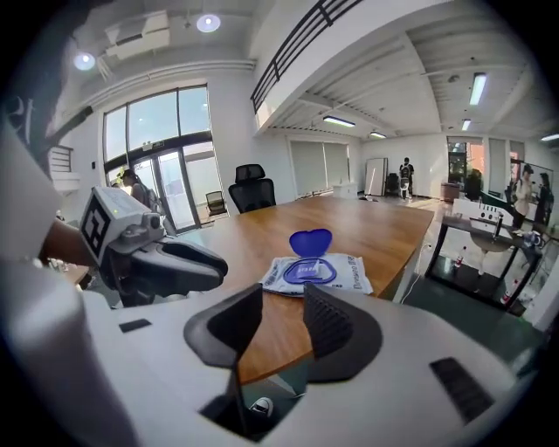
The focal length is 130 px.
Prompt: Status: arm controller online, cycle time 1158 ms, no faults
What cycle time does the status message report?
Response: 1158 ms

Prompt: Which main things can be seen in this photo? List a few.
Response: table, office chair, plastic packet, windows, people

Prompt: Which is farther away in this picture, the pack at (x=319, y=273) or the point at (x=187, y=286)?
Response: the pack at (x=319, y=273)

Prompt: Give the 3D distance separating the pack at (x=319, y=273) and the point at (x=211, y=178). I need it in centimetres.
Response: 418 centimetres

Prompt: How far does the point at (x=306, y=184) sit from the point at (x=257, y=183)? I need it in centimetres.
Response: 351 centimetres

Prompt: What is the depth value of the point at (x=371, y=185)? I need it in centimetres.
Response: 497 centimetres

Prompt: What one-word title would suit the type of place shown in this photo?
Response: Office

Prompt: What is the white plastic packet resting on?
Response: the wooden table

